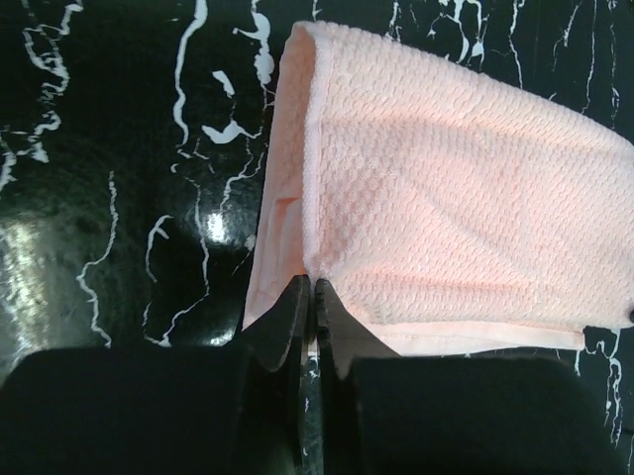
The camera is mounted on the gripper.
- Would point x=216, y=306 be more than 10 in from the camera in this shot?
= No
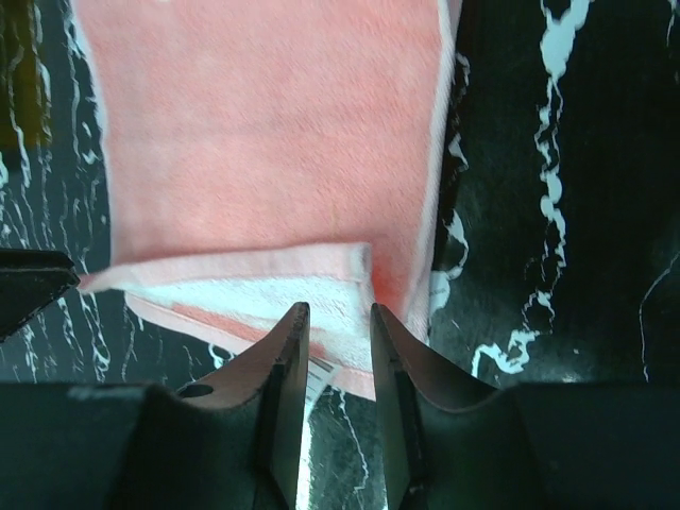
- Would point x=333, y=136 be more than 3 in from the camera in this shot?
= Yes
